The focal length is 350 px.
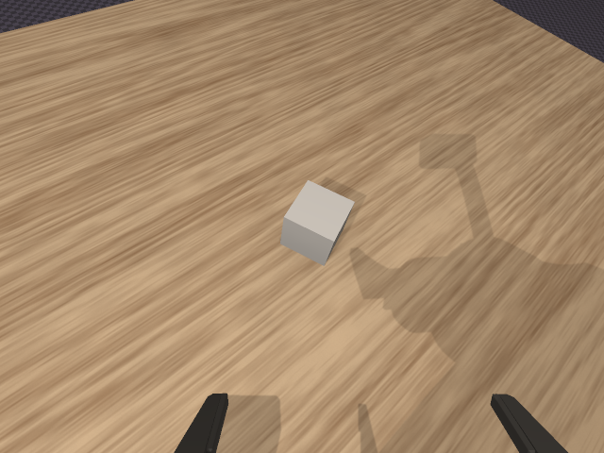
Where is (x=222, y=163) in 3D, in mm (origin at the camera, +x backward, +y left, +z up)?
(-363, 83, 65)

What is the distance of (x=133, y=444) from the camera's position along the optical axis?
23.0cm

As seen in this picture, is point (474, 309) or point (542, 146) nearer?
point (474, 309)

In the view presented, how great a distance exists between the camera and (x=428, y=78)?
1.600 feet

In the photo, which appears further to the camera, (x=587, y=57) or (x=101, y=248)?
(x=587, y=57)

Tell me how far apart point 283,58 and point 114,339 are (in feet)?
1.29

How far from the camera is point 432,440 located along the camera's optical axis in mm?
252

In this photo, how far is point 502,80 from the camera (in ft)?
1.67

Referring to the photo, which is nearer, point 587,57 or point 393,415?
point 393,415

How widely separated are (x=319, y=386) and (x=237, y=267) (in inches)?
4.61

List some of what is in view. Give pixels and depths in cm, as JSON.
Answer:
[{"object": "cube", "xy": [315, 222], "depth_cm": 28.4}]

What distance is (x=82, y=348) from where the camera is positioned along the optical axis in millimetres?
256

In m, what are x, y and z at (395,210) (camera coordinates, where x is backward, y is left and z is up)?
(-0.358, -0.096, 0.016)

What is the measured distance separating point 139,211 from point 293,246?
147mm

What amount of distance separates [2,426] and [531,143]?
57.9 centimetres

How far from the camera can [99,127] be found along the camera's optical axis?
0.37 m

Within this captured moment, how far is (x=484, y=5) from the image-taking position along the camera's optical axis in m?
0.63

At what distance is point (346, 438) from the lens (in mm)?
246
